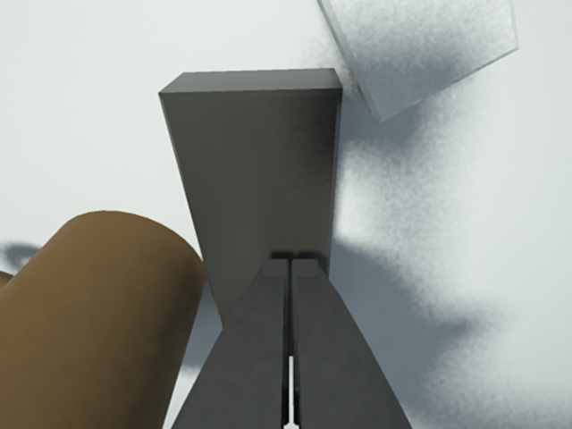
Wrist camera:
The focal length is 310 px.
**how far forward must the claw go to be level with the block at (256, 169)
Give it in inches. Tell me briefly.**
The approach-axis offset between the TCP and the block at (256, 169) is 0.3 inches.

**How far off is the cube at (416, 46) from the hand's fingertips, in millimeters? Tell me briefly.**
The cube at (416, 46) lies roughly 73 millimeters from the fingertips.

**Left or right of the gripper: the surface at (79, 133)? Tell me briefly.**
With respect to the fingers, the surface at (79, 133) is located on the left.

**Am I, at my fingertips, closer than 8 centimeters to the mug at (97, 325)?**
yes

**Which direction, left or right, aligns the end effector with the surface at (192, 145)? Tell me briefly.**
The side of the gripper that the surface at (192, 145) is on is the left.

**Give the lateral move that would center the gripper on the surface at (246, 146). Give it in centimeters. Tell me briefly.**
Measured sideways from the fingers, the position of the surface at (246, 146) is 1.2 centimeters left.

